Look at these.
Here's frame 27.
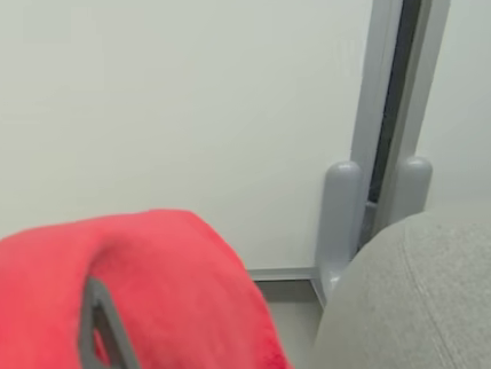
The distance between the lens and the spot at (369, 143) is seventy-five centimetres.
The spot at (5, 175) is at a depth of sixty-nine centimetres.
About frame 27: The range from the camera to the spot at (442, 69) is seventy-one centimetres.
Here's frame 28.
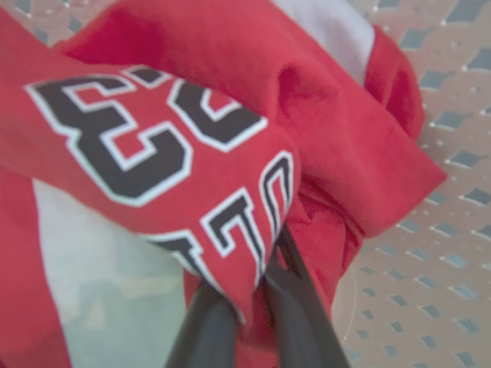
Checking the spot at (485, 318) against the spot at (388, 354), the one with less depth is the spot at (485, 318).
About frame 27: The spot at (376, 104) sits seventy-three centimetres from the camera.
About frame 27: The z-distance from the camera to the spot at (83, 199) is seventy-three centimetres.
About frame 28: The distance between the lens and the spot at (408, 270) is twelve centimetres.
